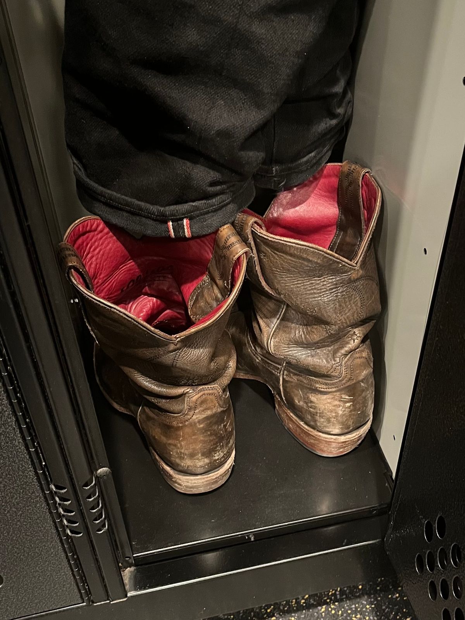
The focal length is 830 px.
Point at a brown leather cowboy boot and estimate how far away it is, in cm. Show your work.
Location: (314, 305)
Endpoints: (312, 449), (324, 167)
Apparent size = √((324 - 312)² + (449 - 167)²) = 282 px
Real size ≈ 26.5 cm
Depth = focal length × real size / apparent size = 830 × 26.5 / 282 = 78.0 cm
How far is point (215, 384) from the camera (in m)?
0.77
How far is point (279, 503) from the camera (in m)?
0.79
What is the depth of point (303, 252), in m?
0.70
